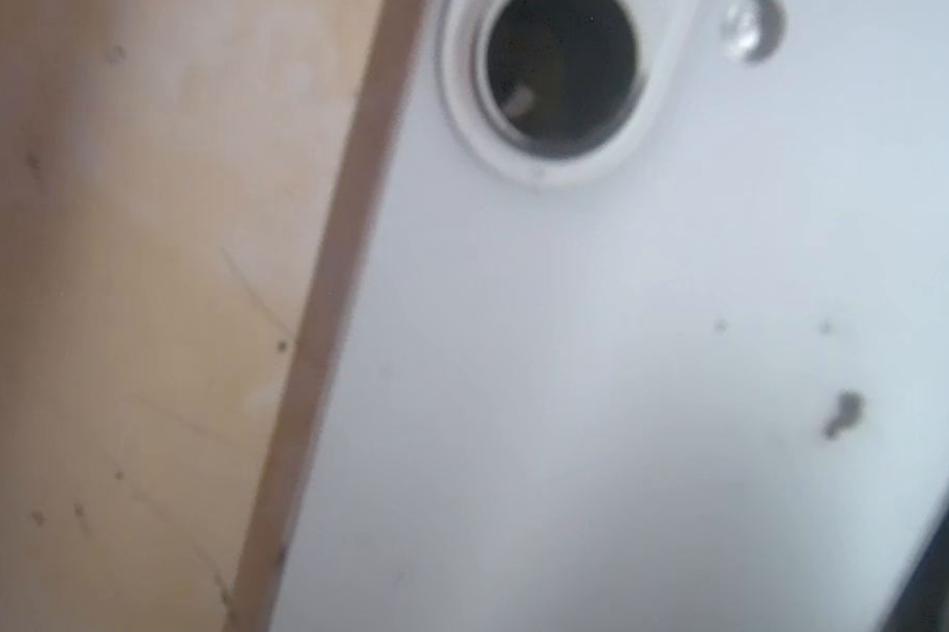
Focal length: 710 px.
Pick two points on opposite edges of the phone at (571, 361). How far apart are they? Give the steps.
Actual size ~ 7.3 cm
Edges: (345, 276), (946, 503)
Apparent size = sqrt((946 - 345)**2 + (503 - 276)**2) = 642 px
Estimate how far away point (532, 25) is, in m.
0.068
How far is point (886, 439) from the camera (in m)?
0.081
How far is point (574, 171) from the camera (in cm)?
7.1
